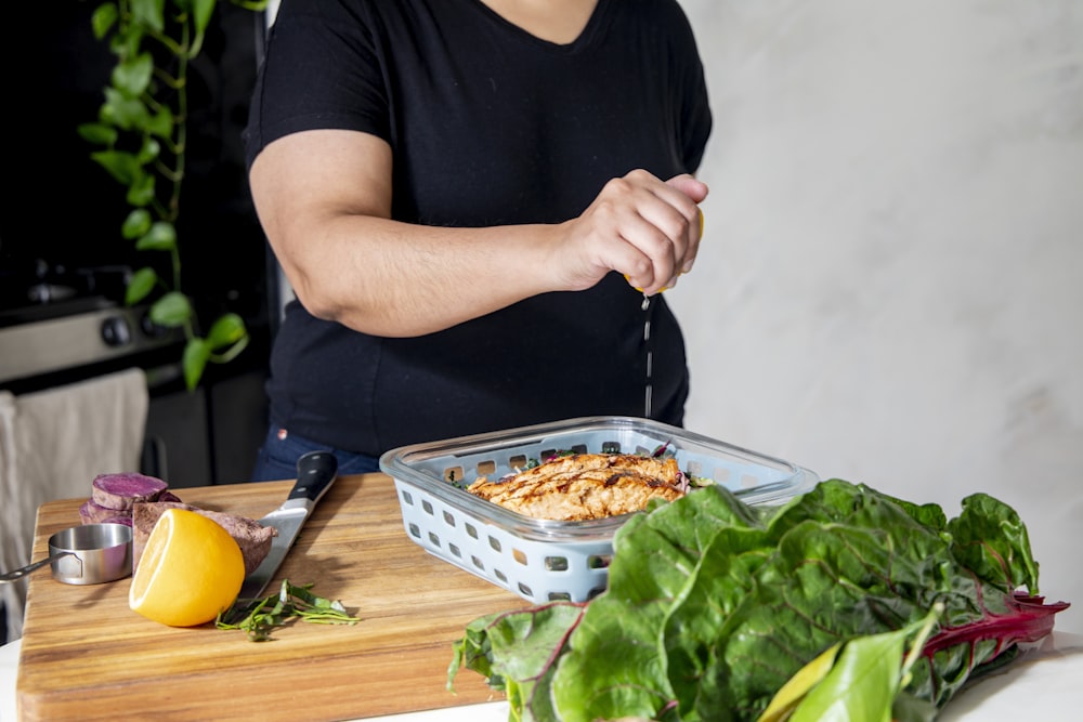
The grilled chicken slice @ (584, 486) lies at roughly 100.4 cm from the camera.
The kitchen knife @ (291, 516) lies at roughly 110.9 cm from the camera.
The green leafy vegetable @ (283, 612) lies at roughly 97.7 cm from the camera.
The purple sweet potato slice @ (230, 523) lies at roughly 101.5 cm from the camera.
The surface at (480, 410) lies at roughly 137.2 cm from the camera.
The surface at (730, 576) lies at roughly 80.7 cm from the camera.
